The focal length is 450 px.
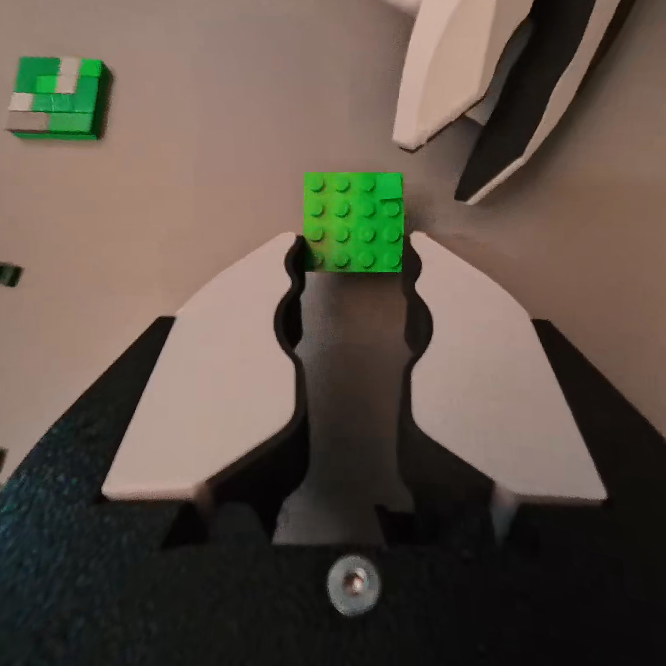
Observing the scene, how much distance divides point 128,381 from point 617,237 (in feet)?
0.57

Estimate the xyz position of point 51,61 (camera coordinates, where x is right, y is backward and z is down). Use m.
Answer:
(-0.112, -0.171, -0.109)

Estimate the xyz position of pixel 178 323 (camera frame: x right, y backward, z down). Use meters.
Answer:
(-0.031, -0.094, -0.003)

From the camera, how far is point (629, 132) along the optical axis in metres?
0.17

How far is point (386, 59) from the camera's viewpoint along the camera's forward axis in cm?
17.4

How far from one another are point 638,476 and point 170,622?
6.3 centimetres

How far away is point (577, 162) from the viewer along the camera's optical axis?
0.553 feet

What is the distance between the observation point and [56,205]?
0.17 meters

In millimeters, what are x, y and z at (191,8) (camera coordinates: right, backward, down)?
(-60, -178, -140)

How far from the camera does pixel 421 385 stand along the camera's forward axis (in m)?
0.08

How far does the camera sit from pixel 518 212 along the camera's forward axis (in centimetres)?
16.8

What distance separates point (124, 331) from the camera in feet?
0.55

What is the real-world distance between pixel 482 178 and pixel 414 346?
0.217 feet

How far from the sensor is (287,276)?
4.18 inches

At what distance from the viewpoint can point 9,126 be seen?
169 mm
